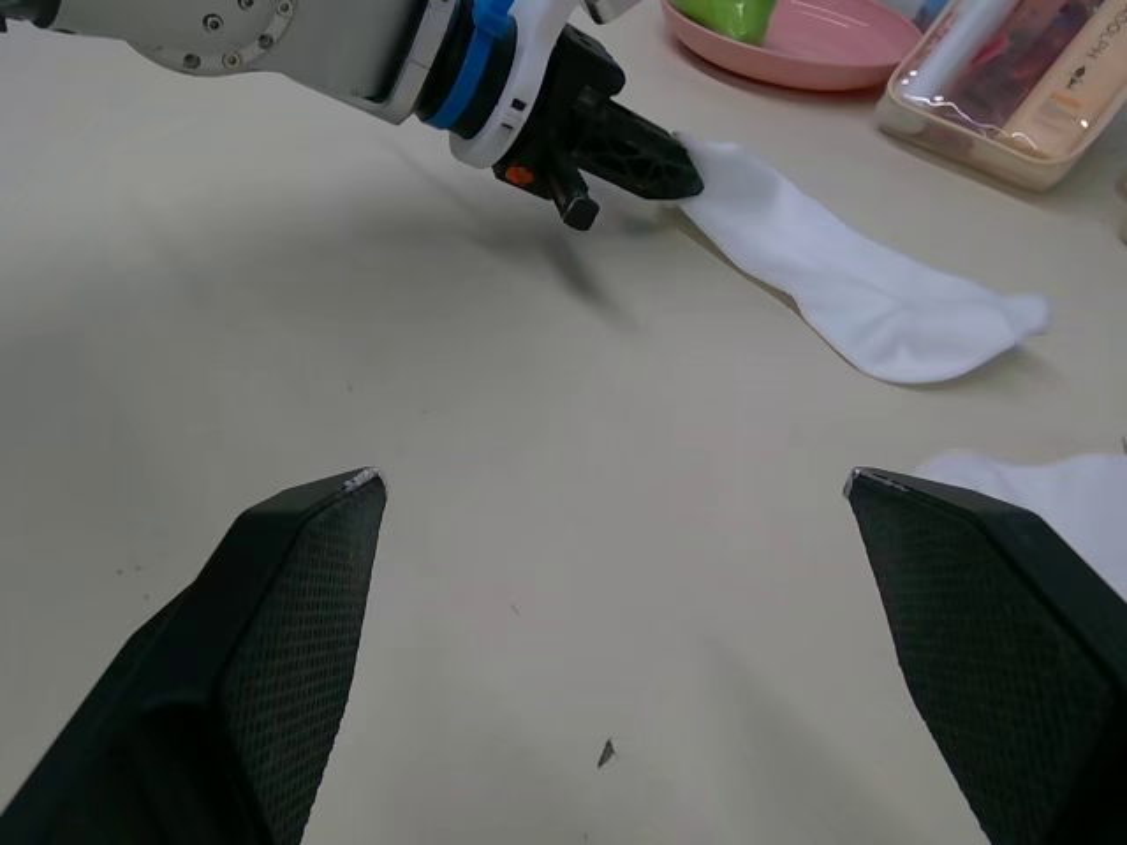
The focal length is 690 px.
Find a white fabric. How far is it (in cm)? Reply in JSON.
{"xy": [909, 324], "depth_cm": 31.4}
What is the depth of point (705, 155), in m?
0.337
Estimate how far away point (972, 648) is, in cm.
7.2
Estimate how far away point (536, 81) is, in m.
0.262
